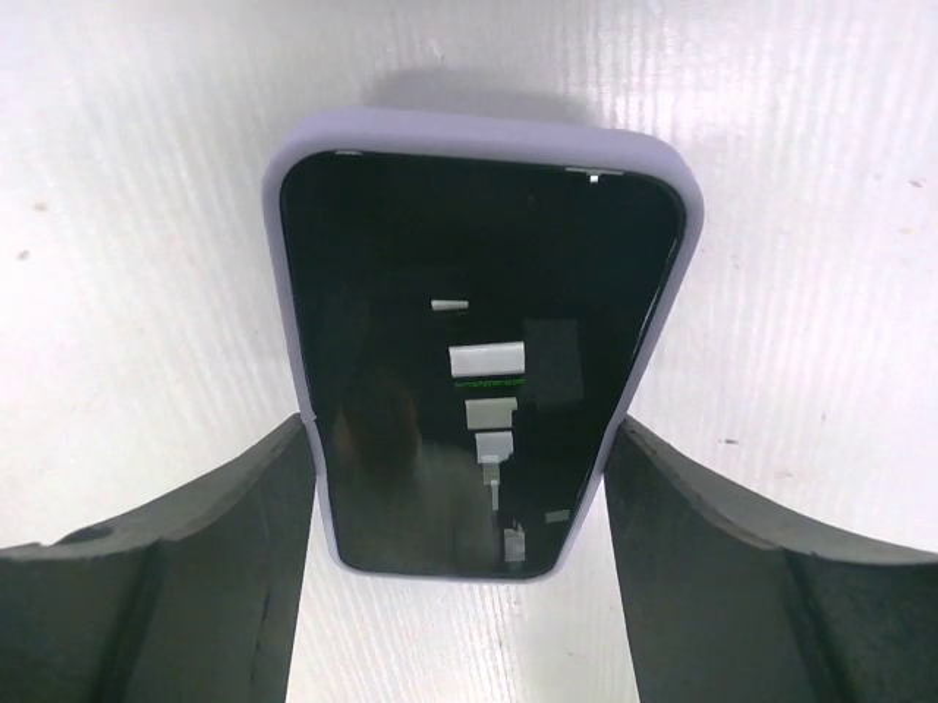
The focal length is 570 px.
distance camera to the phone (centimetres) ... 10.3
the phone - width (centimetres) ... 7.3
